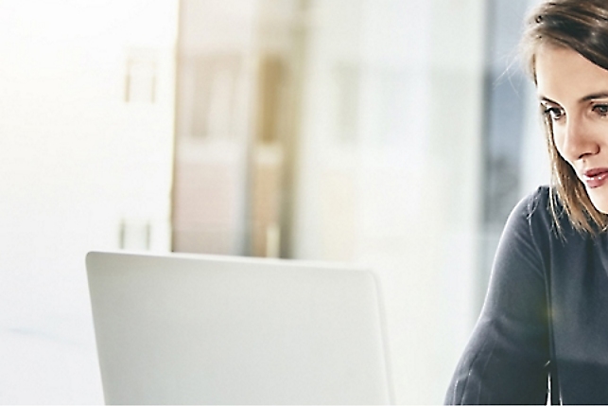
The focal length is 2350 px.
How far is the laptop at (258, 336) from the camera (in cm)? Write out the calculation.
Edge pixels: (93, 327), (386, 328)
Actual size ~ 27.6 cm
Apparent size = sqrt((386 - 93)**2 + (328 - 327)**2) = 293 px
Distance = focal length * actual size / apparent size = 2350 * 27.6 / 293 = 221.4 cm
